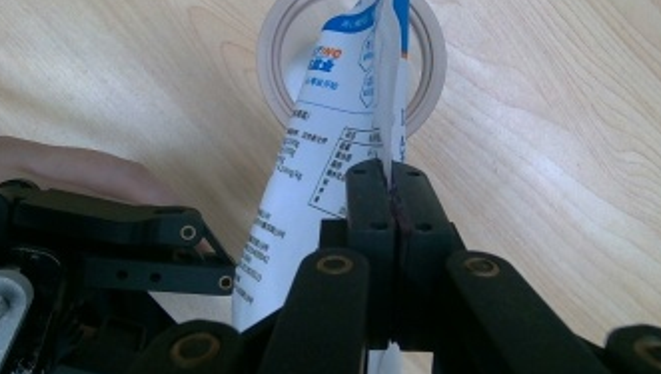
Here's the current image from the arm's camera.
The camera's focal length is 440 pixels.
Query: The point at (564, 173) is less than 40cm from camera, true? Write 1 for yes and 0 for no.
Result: 1
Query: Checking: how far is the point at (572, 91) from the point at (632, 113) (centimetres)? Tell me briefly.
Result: Just about 4.3cm.
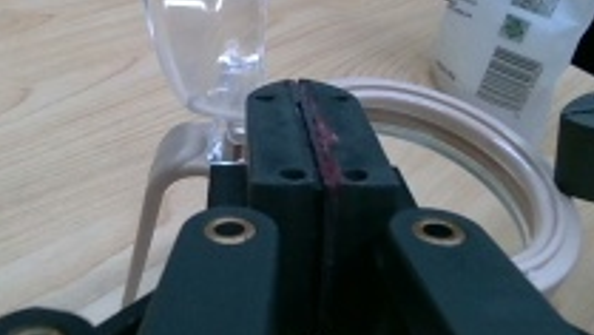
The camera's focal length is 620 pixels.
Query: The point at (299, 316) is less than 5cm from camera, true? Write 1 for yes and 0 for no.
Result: 0
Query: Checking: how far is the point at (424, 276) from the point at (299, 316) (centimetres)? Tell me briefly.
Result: Just about 2.3cm.
